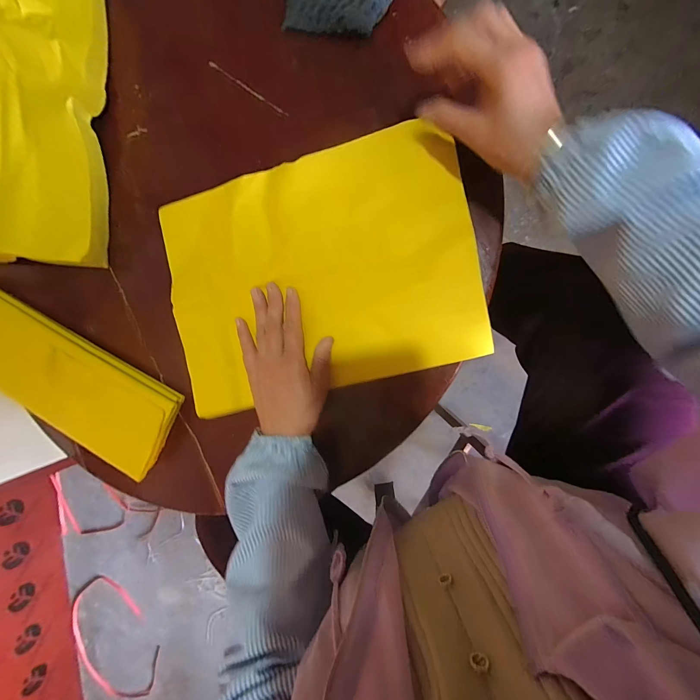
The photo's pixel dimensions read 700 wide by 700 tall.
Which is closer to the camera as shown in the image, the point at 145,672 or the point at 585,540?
the point at 585,540

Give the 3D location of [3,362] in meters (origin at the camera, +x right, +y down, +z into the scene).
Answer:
(-0.479, 0.017, 0.420)

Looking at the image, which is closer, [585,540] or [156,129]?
[585,540]

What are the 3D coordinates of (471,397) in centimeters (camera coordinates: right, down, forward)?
(34.7, 13.6, 86.6)

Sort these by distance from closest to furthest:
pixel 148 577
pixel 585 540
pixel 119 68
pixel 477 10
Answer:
pixel 585 540 < pixel 477 10 < pixel 119 68 < pixel 148 577

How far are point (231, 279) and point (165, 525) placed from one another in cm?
104.8

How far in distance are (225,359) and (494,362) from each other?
0.699 metres

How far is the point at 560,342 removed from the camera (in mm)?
361

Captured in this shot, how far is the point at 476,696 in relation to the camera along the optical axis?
165 millimetres

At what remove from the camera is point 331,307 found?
360mm

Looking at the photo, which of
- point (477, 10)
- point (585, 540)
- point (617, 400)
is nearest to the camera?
point (585, 540)

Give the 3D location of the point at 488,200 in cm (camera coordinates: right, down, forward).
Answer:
(15.1, -16.2, 33.1)

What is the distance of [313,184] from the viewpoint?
0.342 meters

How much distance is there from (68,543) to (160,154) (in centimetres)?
138.4

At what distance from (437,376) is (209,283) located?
11.57 inches

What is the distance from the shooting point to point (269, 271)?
0.365m

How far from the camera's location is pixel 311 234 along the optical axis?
0.353 metres

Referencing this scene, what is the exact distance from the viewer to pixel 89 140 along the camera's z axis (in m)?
0.378

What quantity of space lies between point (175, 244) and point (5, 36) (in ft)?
1.026

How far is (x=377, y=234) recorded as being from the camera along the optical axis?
1.133 ft

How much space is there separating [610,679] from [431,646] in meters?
0.095

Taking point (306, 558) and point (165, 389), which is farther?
point (165, 389)

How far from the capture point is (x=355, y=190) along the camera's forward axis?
34.0 cm
